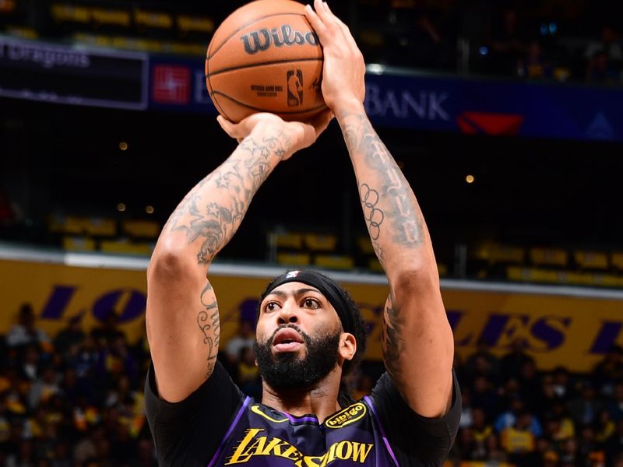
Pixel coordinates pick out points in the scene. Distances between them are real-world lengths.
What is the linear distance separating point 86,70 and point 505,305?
5508 mm

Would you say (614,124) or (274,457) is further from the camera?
(614,124)

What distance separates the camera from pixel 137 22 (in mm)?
13125

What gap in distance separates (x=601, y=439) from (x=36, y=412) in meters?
5.62

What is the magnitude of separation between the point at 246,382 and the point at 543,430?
3.10m

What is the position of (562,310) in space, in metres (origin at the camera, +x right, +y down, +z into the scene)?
(2.97, 0.91, 12.31)

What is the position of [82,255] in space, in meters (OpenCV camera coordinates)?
(-2.51, 0.24, 11.37)

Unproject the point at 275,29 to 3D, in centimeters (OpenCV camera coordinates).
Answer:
(-11, -61, 310)

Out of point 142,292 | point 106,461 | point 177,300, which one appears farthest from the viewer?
point 142,292

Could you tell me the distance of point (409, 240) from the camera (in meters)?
2.63

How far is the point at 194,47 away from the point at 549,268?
5.14 m

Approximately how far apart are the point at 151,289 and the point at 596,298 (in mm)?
10547

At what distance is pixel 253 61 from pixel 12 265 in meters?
8.55

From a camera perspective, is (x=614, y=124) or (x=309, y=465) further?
(x=614, y=124)

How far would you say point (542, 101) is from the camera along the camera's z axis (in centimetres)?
1253

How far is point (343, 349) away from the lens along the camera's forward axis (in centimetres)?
296

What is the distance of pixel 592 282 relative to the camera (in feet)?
41.2

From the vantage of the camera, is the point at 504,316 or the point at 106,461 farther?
the point at 504,316

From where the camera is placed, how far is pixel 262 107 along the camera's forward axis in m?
3.07

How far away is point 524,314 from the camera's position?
1209cm

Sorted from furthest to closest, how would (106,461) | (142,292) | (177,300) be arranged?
(142,292)
(106,461)
(177,300)

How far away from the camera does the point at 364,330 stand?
10.4 ft

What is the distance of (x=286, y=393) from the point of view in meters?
2.87
